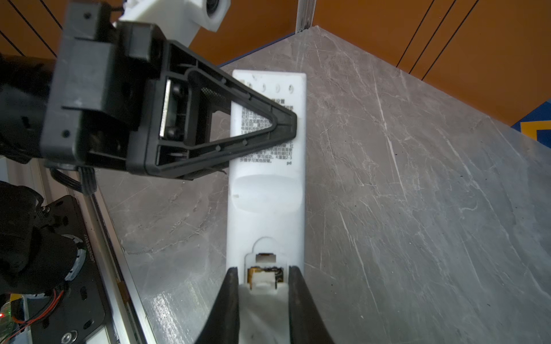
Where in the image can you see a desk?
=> [417, 208]
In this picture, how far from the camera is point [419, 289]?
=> Roughly 25 centimetres.
